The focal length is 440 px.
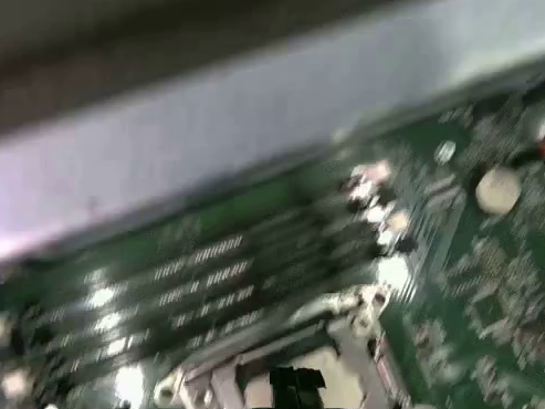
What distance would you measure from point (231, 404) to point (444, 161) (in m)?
0.136

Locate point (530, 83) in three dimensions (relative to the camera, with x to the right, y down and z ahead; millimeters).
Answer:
(126, -59, 215)

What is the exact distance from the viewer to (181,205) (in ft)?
0.577

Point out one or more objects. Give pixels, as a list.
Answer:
- socket (297,363)

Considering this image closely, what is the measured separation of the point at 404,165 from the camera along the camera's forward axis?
0.628ft

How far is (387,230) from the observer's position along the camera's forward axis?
172 millimetres

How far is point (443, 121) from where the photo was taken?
0.196 m

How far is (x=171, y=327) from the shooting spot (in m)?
0.171

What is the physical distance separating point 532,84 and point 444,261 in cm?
10.3

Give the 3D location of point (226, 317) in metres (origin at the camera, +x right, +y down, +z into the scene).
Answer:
(-0.019, 0.046, 0.174)

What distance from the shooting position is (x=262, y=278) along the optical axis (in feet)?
0.580

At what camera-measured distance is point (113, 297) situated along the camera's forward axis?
0.168m

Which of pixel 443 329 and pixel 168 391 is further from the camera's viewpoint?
pixel 443 329

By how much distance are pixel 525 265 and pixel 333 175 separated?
3.90 inches

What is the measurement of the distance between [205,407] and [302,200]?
0.090 metres

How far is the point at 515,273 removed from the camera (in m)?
0.196

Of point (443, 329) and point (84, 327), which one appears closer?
point (84, 327)
